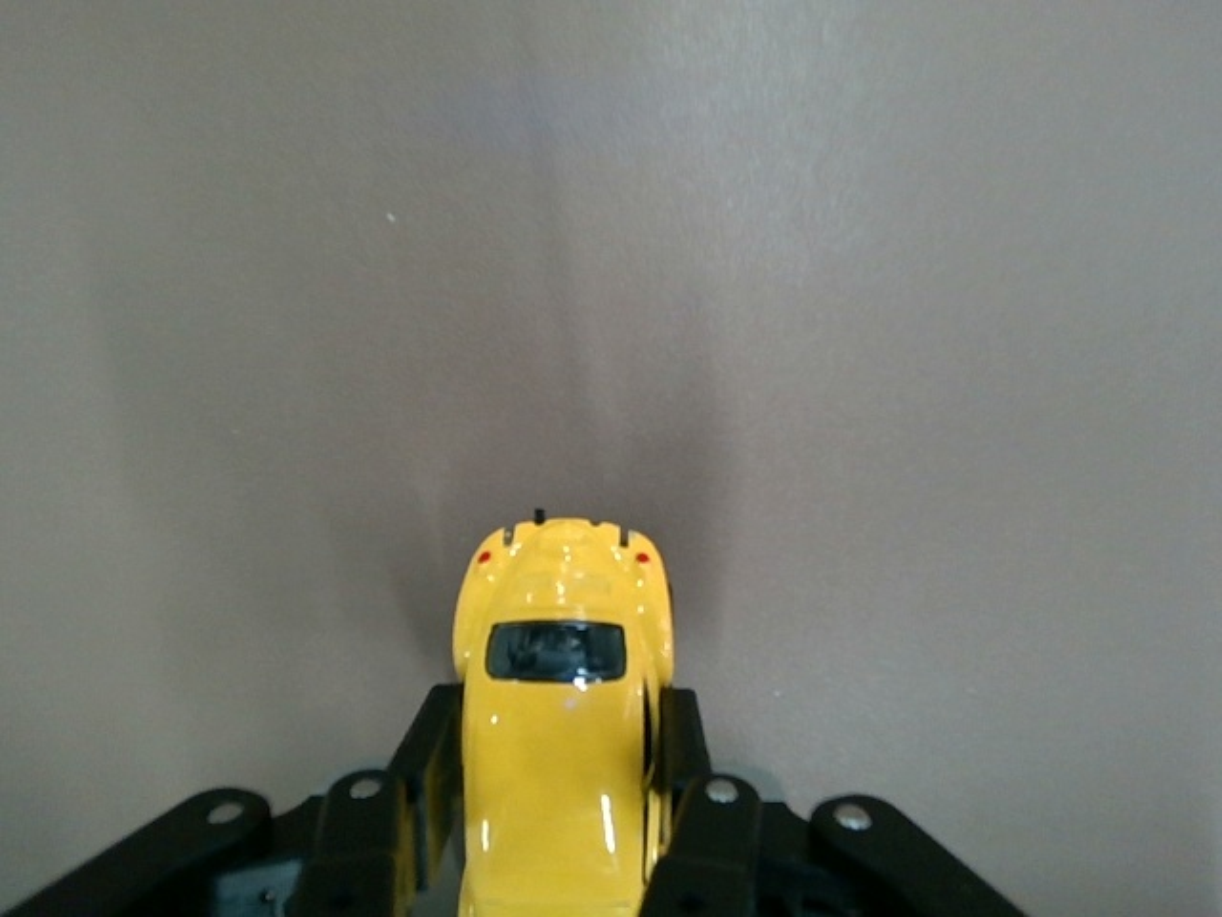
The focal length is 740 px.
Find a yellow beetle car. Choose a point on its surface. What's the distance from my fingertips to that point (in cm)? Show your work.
Where the fingertips would meet: pixel (566, 730), depth: about 16.4 cm
Yellow beetle car: pixel (562, 619), depth: about 14.2 cm
Forward = object depth - fingertip depth = 14.2 - 16.4 = -2.2 cm
Right of the fingertips: about 0.1 cm
Down from the fingertips: about -2.9 cm
Total distance = sqrt(forward^2 + right^2 + down^2) = sqrt((-2.2)^2 + 0.1^2 + (-2.9)^2) = 3.6 cm
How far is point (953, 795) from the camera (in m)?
0.169
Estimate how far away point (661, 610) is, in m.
0.153
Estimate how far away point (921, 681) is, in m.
0.167
